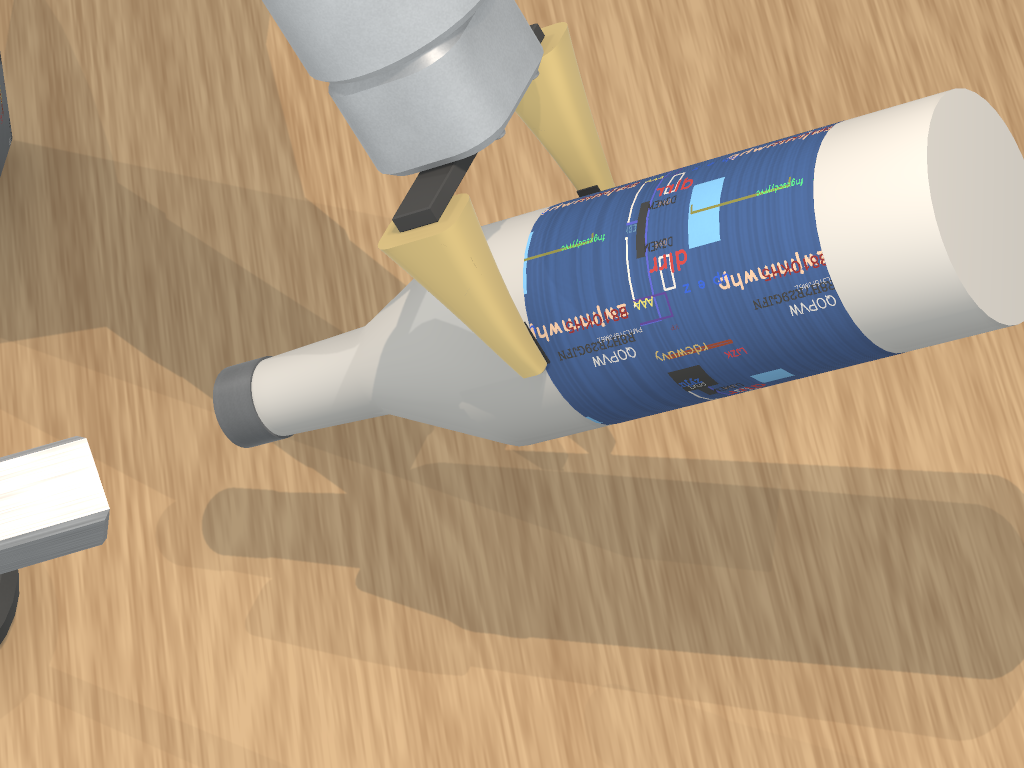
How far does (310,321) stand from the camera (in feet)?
4.63

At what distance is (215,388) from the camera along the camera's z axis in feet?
4.09

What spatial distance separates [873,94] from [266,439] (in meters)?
0.38

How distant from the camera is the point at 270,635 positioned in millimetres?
1306

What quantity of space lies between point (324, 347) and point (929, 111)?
251mm

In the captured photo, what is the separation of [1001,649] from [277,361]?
0.29 metres

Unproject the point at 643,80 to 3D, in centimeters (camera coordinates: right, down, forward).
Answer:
(5.6, -13.0, 150.2)

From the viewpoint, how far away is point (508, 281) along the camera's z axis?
3.775 feet

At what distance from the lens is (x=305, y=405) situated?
1225 millimetres

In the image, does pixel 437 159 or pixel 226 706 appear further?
pixel 226 706

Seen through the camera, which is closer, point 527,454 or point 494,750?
point 494,750

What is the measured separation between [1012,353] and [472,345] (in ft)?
1.06

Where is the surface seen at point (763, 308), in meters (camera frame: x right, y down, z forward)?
(0.079, -0.024, 1.101)

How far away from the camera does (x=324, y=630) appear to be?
51.50 inches

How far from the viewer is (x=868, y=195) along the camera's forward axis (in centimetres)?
107.6

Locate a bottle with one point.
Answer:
(692,287)

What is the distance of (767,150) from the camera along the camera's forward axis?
1116 millimetres

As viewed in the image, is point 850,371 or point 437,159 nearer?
point 437,159
